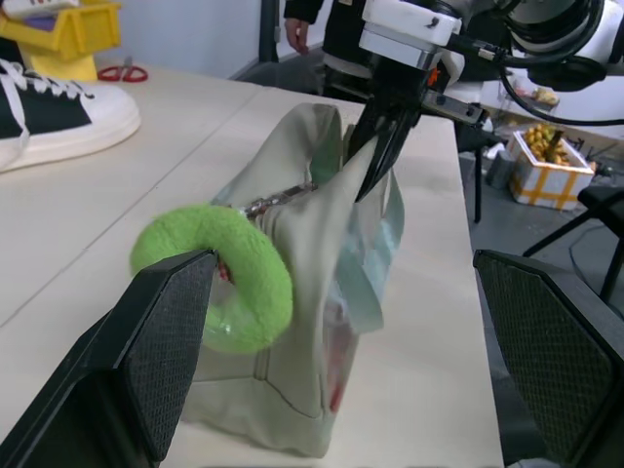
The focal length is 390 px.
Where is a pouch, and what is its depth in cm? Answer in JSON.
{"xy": [312, 322], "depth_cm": 16.8}
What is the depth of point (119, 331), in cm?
6.2
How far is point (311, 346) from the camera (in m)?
0.174
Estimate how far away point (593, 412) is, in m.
0.061
